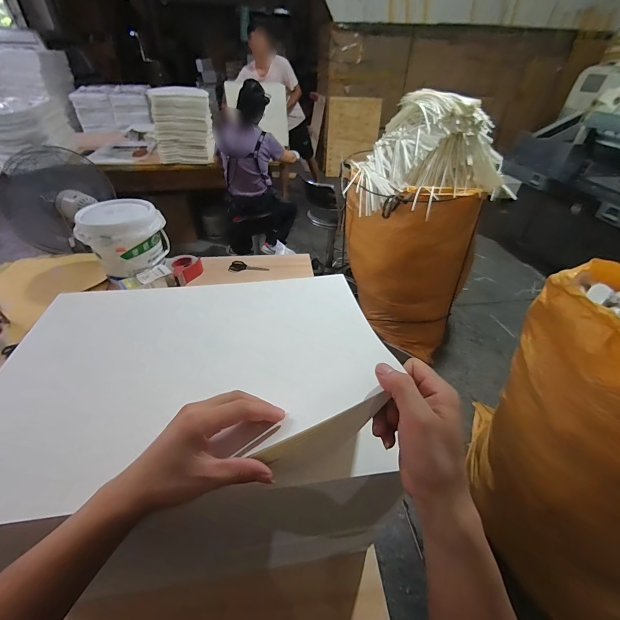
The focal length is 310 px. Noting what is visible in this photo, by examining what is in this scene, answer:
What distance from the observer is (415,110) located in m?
1.568

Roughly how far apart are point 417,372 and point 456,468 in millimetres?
82

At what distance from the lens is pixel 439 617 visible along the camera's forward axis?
0.252 meters

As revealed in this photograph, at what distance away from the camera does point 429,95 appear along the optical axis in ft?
5.067

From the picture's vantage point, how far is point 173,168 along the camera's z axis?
238.5cm

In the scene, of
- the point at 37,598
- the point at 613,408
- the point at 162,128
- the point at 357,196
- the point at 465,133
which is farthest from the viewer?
the point at 162,128

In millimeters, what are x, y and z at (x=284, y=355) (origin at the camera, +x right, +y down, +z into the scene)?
(-59, 107, 719)

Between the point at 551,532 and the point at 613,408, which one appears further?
the point at 551,532

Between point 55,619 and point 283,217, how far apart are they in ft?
7.417

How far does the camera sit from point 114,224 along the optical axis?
3.281 ft

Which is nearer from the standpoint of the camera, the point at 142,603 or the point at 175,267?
the point at 142,603

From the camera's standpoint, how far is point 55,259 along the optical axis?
48.95 inches

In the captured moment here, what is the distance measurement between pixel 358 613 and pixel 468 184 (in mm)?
1559

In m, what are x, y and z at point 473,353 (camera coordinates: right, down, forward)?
(1.075, 0.286, 2.033)

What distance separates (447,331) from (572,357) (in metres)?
1.379

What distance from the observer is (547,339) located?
0.939 meters

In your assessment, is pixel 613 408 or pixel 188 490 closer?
pixel 188 490

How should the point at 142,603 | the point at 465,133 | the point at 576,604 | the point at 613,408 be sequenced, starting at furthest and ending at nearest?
the point at 465,133 > the point at 576,604 > the point at 613,408 > the point at 142,603

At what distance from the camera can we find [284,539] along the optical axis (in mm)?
457

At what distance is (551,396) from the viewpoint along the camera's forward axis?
35.82 inches

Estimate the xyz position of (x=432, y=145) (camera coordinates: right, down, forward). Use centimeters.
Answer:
(55.9, -75.3, 141.6)

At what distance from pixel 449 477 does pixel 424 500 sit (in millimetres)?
30

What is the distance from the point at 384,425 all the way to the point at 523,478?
1099 millimetres
